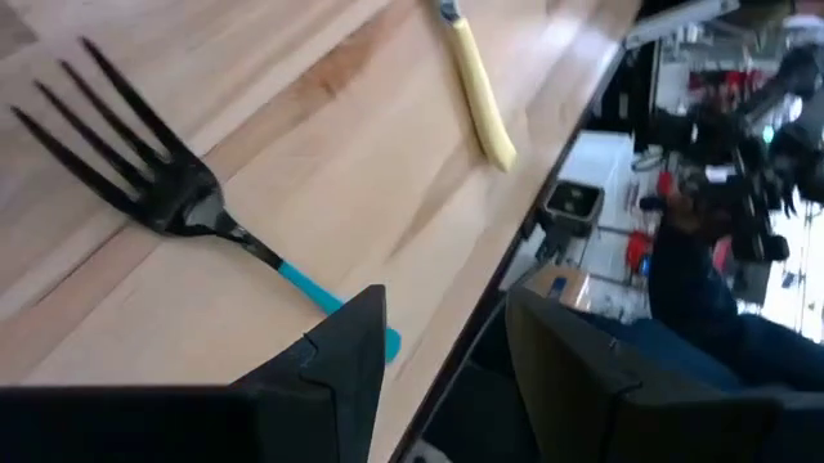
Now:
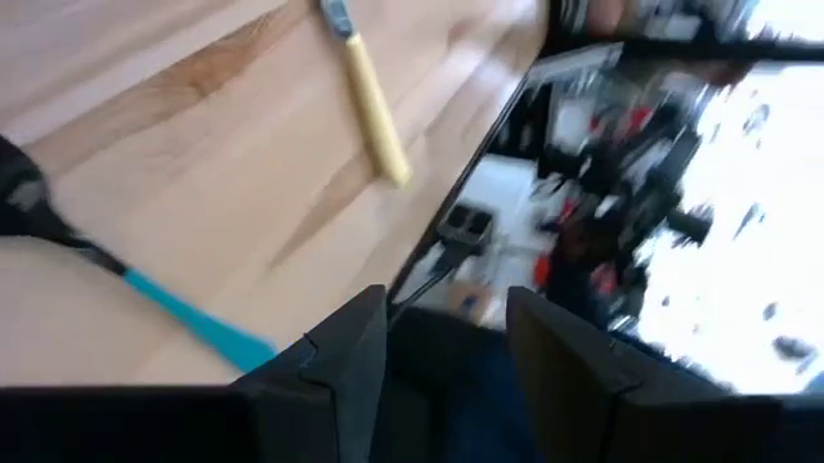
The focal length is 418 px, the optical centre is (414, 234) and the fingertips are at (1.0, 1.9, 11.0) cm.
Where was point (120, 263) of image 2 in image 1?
[275, 256]
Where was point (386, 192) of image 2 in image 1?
[492, 175]
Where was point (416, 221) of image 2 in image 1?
[517, 205]
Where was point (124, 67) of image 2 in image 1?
[269, 77]
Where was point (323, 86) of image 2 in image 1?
[433, 73]
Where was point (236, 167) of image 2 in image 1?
[360, 162]
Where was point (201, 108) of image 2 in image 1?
[330, 107]
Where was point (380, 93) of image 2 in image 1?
[484, 74]
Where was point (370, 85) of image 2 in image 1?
[475, 67]
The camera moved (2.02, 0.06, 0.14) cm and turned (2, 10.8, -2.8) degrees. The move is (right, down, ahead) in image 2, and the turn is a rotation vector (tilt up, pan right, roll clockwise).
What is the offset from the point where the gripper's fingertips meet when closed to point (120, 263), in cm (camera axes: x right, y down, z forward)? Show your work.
In image 1: (275, 256)
Lens distortion: small
Without the rotation = (275, 256) rotated by (-2, -10.8, 2.8) degrees = (179, 264)
Shift in x = 179 - 120 = 59 px
Pixels from centre = 179 - 414 = -235 px
Depth = (focal length × move right - pixels from centre × move ahead) / shift = (418 × 2.02 - (-235) × 0.14) / 59 = (844.36 - (-32.9)) / 59 = 877.26 / 59 = 14.9 cm
Right of the camera = (x - centre x) × depth / focal length = (120 - 414) × 14.9 / 418 = -10.5 cm
Down from the camera = (y - centre y) × depth / focal length = (263 - 234) × 14.9 / 418 = 1.0 cm
From the fingertips = (right, down, depth) - fingertips = (-10.5, 1.0, 14.9) - (1.0, 1.9, 11.0) = (-11.5, -0.9, 3.9) cm
Would closing now pinch that exact spot? no
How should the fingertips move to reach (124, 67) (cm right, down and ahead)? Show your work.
In image 1: (269, 77)
Lens distortion: small
Without the rotation = (269, 77) rotated by (-2, -10.8, 2.8) degrees = (185, 71)
Shift in x = 185 - 124 = 61 px
Pixels from centre = 185 - 414 = -229 px
Depth = (focal length × move right - pixels from centre × move ahead) / shift = (418 × 2.02 - (-229) × 0.14) / 61 = (844.36 - (-32.06)) / 61 = 876.42 / 61 = 14.4 cm
Right of the camera ≈ -10.2 cm
Down from the camera ≈ -5.8 cm
From the fingertips = (right, down, depth) - fingertips = (-10.2, -5.8, 14.4) - (1.0, 1.9, 11.0) = (-11.2, -7.7, 3.4) cm
Would closing now pinch that exact spot? no
